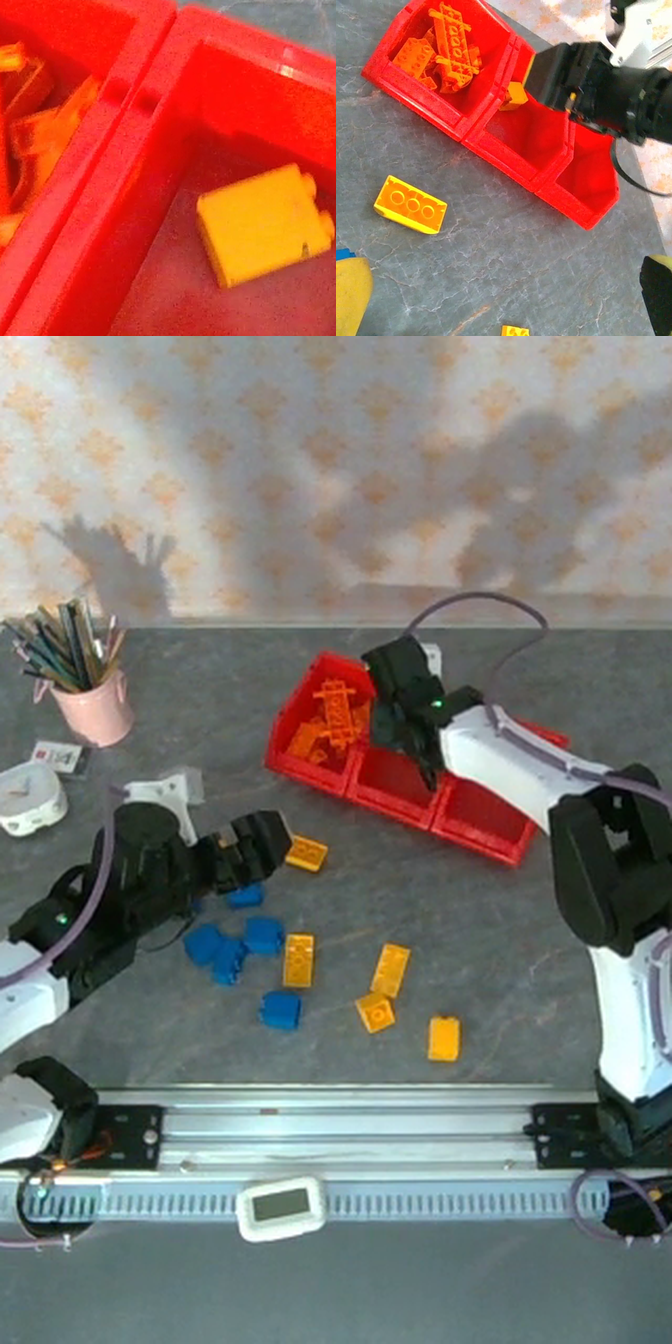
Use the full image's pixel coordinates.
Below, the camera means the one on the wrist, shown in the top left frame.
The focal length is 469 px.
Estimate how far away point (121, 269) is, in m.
0.164
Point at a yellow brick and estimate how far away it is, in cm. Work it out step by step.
Location: (264, 224)
Endpoints: (205, 244), (315, 204)
Apparent size = √((315 − 205)² + (244 − 204)²) = 117 px
True size ≈ 4.2 cm
Depth = focal length × true size ÷ apparent size = 469 × 4.2 ÷ 117 = 16.8 cm
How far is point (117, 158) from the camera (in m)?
0.126
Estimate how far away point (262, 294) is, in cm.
18.9
